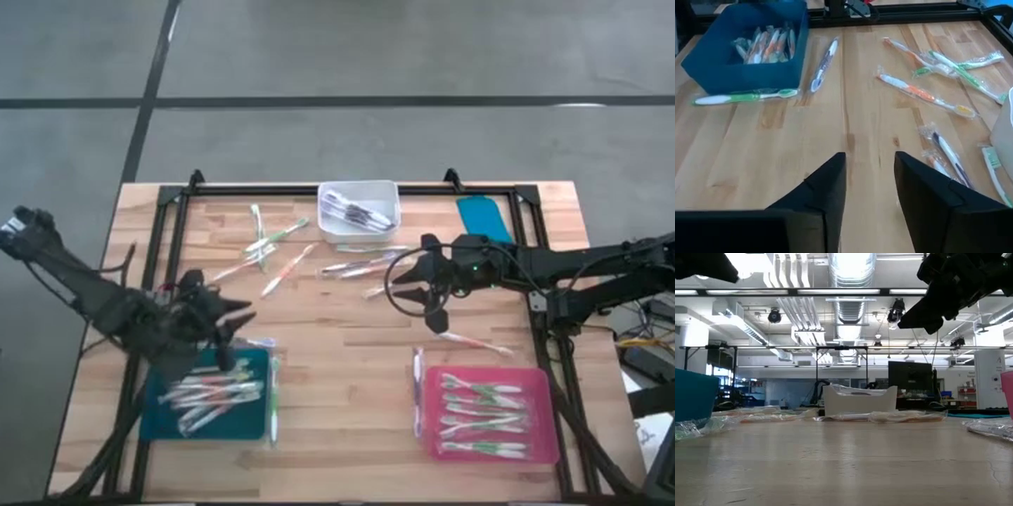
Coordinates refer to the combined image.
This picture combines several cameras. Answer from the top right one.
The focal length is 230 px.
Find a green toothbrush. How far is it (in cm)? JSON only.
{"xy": [745, 96], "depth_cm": 39.9}
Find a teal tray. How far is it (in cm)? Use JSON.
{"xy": [750, 45], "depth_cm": 49.2}
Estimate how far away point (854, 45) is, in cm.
51.3
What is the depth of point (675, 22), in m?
0.511
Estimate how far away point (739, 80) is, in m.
0.381
